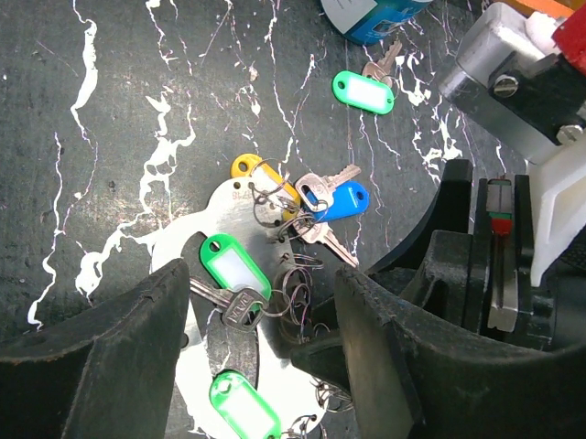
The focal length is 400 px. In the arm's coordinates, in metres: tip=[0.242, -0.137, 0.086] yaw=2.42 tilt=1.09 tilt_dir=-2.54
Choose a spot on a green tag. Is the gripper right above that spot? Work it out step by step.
Green tag: pixel (361, 91)
Where the gripper would land: (205, 274)
Offset right in the image ≈ 0.104 m
Offset up in the image ≈ 0.124 m
Image right, in the arm's axes = (cos(yaw), sin(yaw)) = (cos(2.42), sin(2.42)) = (-0.751, 0.661)
Image up, in the arm's axes = (-sin(yaw), cos(yaw)) = (-0.661, -0.751)
Move = offset right × image right + offset up × image up = 0.104 × (-0.751, 0.661) + 0.124 × (-0.661, -0.751) = (-0.160, -0.024) m
Target = tip + move = (0.242, -0.137) + (-0.160, -0.024) = (0.082, -0.161) m
Distance to move = √((-0.160)² + (-0.024)²) = 0.162 m
Lined up (within 0.02 m)? 0.162 ≥ 0.02, so no
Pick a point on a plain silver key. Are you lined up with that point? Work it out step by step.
Plain silver key: pixel (312, 183)
Where the gripper would land: (205, 274)
Offset right in the image ≈ 0.065 m
Offset up in the image ≈ 0.056 m
Image right, in the arm's axes = (cos(yaw), sin(yaw)) = (cos(2.42), sin(2.42)) = (-0.751, 0.661)
Image up, in the arm's axes = (-sin(yaw), cos(yaw)) = (-0.661, -0.751)
Move = offset right × image right + offset up × image up = 0.065 × (-0.751, 0.661) + 0.056 × (-0.661, -0.751) = (-0.086, 0.001) m
Target = tip + move = (0.242, -0.137) + (-0.086, 0.001) = (0.156, -0.136) m
Distance to move = √((-0.086)² + 0.001²) = 0.086 m
Lined up (within 0.02 m)? 0.086 ≥ 0.02, so no
